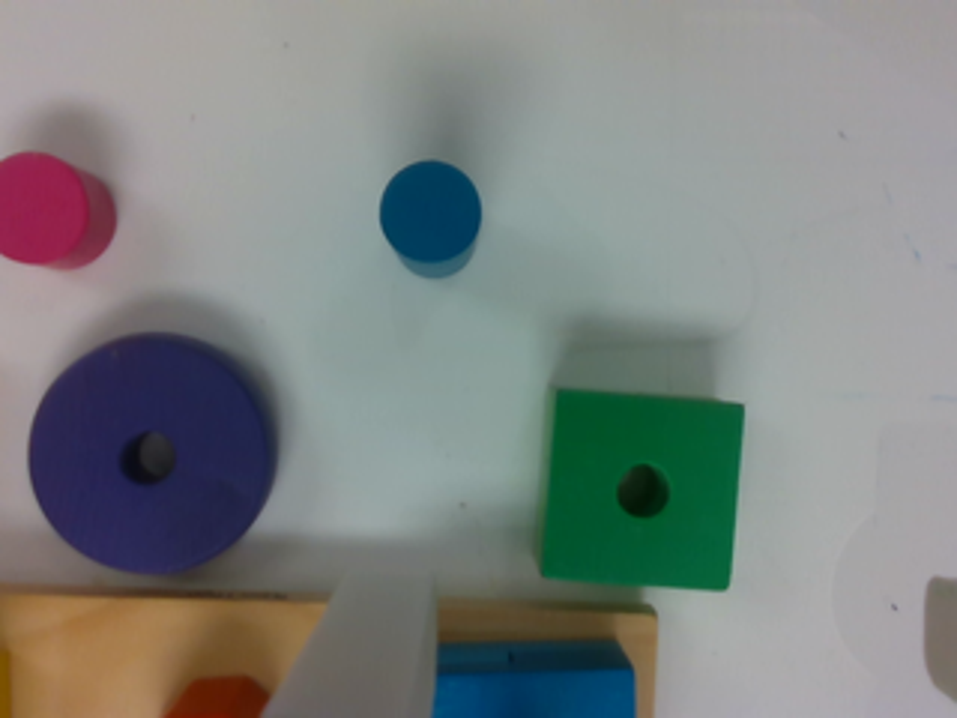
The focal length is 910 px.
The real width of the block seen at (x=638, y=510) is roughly 2.3 inches.
